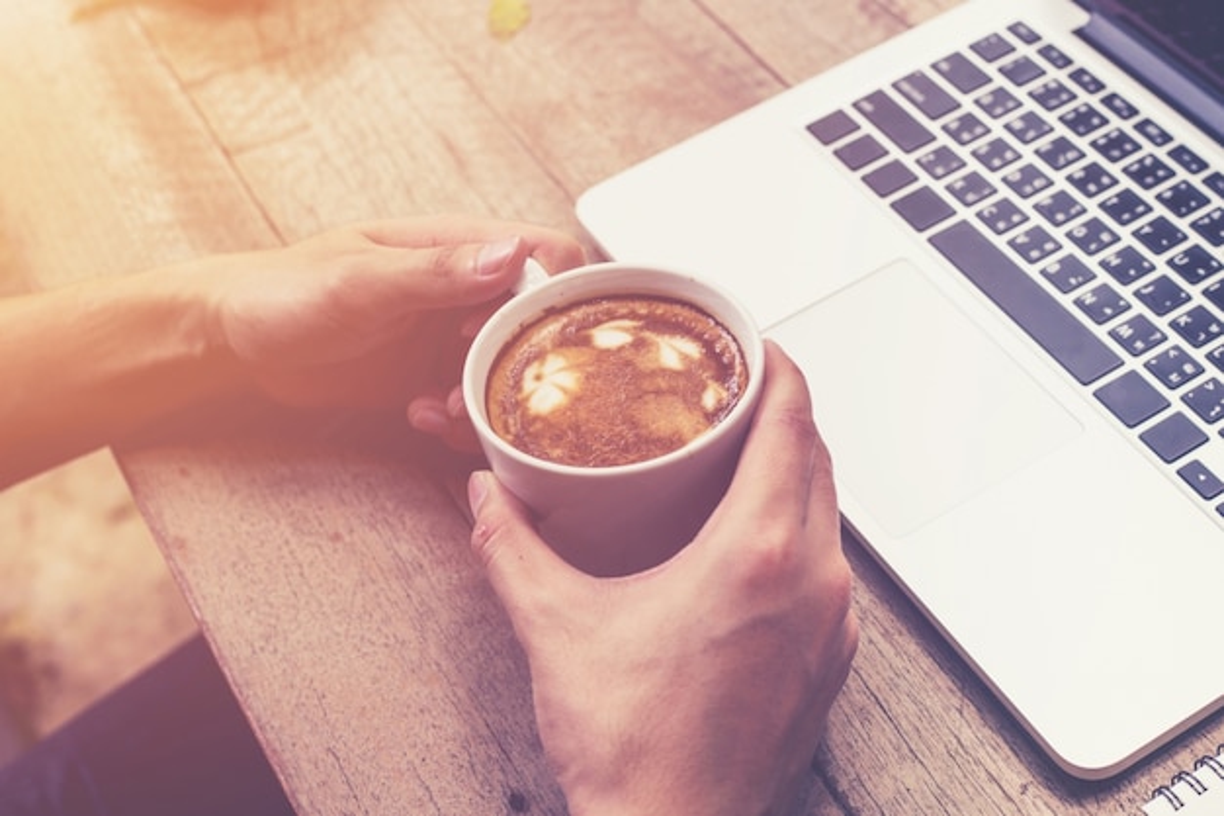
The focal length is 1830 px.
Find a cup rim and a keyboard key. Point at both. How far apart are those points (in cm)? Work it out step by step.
Cup rim: pixel (583, 280), depth ≈ 54.5 cm
Keyboard key: pixel (1027, 302), depth ≈ 59.9 cm
Offset across the image ≈ 14.4 cm
Depth offset = 59.9 - 54.5 = 5.4 cm
Distance = √(offset across the image² + depth offset²) = √(14.4² + 5.4²) = 15.4 cm
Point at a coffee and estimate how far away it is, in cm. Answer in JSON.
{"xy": [614, 380], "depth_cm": 54.5}
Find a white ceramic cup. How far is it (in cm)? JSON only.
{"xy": [628, 490], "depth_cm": 49.5}
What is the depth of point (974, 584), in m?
0.55
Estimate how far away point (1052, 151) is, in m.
0.63
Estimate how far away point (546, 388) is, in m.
0.54
